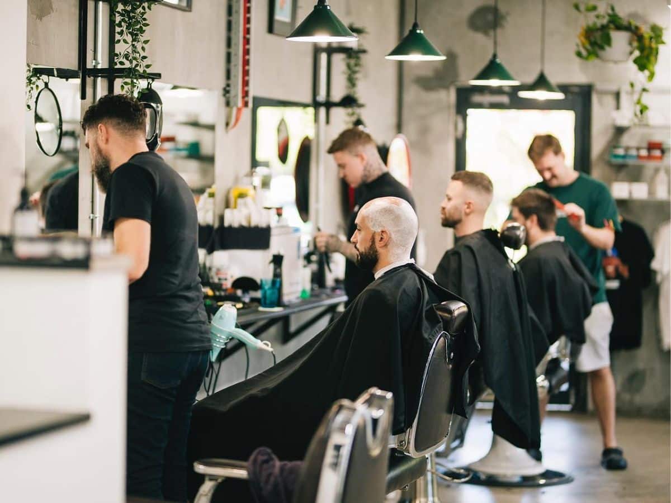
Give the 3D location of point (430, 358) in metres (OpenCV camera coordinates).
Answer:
(0.28, 0.31, 4.67)

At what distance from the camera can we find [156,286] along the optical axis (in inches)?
176

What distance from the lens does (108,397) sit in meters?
2.92

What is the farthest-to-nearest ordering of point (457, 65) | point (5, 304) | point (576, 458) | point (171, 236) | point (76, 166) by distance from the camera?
point (457, 65), point (576, 458), point (76, 166), point (171, 236), point (5, 304)

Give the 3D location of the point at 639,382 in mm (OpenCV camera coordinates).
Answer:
(1933, 833, 10200)

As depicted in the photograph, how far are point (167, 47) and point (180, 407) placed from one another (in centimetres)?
206

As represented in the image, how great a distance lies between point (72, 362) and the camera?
111 inches

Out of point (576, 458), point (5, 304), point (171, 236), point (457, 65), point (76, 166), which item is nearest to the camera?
point (5, 304)

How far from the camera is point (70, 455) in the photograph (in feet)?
9.22

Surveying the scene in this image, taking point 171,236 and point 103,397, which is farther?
point 171,236

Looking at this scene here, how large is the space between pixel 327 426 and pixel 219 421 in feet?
6.24

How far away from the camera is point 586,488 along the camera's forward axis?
7.34 m

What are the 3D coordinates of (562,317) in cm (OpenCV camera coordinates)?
(103, 30, 730)

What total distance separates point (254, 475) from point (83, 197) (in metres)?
2.54

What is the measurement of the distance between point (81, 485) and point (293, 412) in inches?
76.1

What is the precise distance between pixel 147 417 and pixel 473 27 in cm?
641

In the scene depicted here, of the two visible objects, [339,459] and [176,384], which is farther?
[176,384]

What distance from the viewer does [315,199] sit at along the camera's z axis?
8715mm

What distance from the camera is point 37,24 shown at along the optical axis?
5.15 metres

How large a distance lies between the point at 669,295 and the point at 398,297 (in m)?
5.31

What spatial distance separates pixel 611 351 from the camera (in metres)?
10.1

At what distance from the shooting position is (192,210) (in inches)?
184
